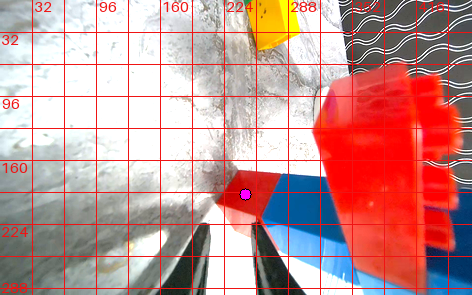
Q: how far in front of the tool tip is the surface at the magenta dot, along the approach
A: approximately 0.020 metres
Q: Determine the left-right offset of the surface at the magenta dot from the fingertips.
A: right by 0.009 metres
